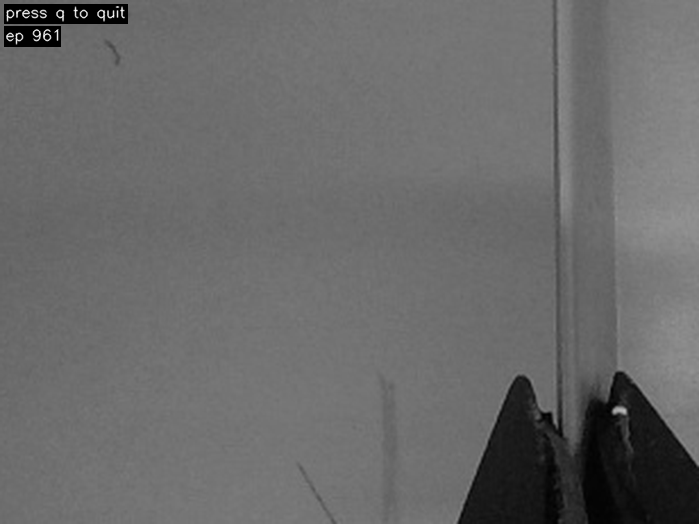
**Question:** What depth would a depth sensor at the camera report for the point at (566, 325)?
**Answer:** 92 mm

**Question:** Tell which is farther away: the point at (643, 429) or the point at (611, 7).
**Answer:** The point at (611, 7)

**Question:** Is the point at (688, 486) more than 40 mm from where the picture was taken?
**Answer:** Yes

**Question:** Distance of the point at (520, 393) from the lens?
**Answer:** 90 mm

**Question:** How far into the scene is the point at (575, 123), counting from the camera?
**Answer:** 97 mm

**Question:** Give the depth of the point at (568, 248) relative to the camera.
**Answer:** 88 mm

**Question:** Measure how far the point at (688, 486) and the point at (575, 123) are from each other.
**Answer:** 40 mm

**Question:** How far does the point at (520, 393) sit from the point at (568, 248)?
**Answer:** 15 mm

